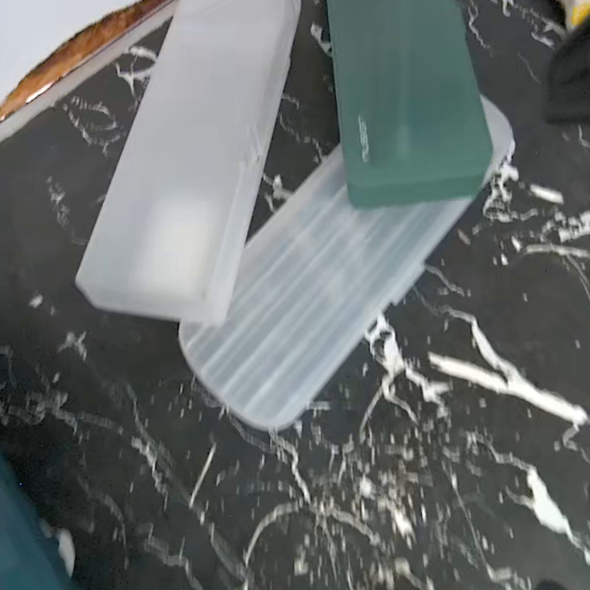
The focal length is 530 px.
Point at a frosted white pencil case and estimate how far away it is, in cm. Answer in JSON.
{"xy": [331, 264], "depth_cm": 27.8}
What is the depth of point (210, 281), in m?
0.239
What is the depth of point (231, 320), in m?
0.267
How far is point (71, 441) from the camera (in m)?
0.265
